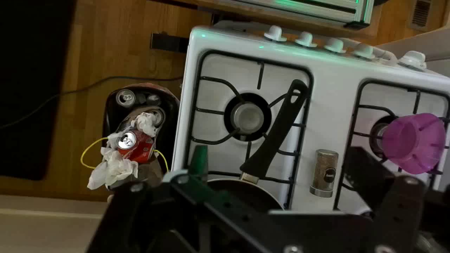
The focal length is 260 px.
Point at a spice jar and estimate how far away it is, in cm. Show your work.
Location: (324, 173)
Endpoints: (320, 196), (328, 150)
Size in pixels = √((328 - 320)² + (196 - 150)²) = 47 px
Real size ≈ 9.7 cm
Depth = focal length × real size / size in pixels = 260 × 9.7 / 47 = 53.7 cm
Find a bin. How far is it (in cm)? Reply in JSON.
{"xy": [141, 92], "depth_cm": 89.1}
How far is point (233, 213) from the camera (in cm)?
8.7
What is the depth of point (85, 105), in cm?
141.3
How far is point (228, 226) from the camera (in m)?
0.081
